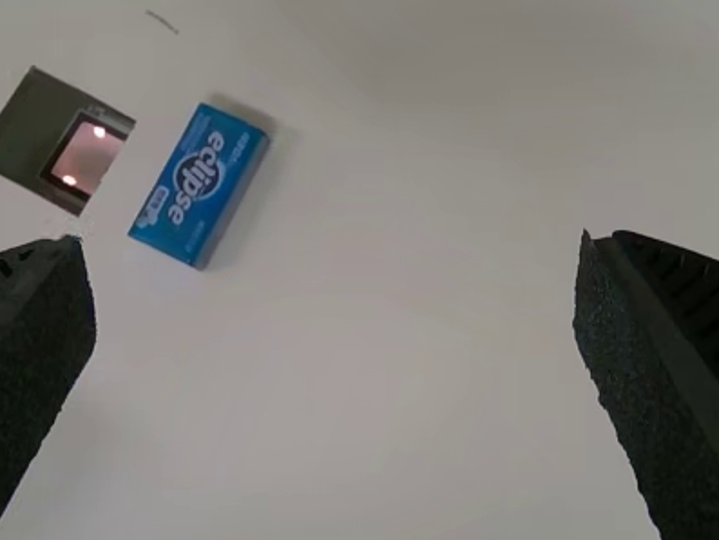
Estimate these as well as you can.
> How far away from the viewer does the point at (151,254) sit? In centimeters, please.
37.3
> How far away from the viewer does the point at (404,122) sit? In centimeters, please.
37.4
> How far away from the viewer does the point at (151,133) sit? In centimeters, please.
38.1
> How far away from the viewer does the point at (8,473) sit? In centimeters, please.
9.1
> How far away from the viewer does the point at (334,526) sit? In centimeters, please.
35.0
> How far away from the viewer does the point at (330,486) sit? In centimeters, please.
35.3
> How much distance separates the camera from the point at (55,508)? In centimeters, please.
35.9
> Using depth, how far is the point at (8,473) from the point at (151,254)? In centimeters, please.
29.0
